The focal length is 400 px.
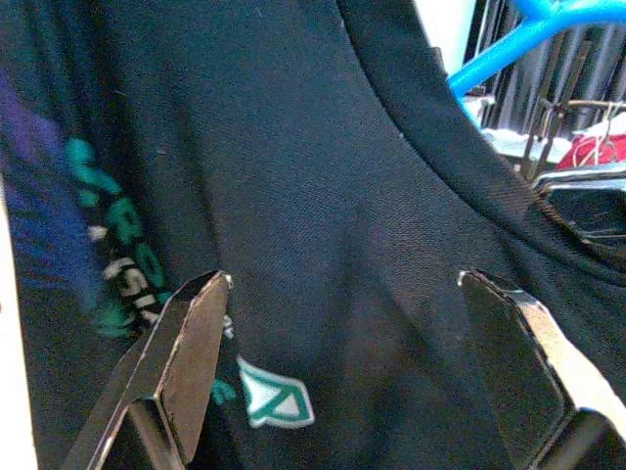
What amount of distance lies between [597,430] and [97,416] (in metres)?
0.079

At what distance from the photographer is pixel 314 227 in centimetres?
13.2

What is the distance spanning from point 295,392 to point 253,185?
0.082 meters

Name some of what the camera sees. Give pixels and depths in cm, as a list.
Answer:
- small teal logo [275, 401]: 15.7 cm

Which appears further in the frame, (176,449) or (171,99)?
(171,99)

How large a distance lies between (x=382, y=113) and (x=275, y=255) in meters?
0.058

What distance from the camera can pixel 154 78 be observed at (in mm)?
128

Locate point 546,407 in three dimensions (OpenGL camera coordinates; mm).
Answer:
(40, -30, -69)

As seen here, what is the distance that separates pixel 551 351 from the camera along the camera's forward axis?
0.073 meters

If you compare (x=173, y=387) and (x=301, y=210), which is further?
(x=301, y=210)

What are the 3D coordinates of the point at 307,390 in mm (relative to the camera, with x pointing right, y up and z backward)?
(-3, -61, -155)

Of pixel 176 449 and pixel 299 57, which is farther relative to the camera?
pixel 299 57

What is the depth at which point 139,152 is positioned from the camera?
13.9cm

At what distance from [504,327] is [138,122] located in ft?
0.414

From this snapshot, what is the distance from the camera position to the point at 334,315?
145mm

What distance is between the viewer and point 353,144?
0.122 m

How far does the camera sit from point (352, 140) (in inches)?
4.78

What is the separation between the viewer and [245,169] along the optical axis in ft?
0.425
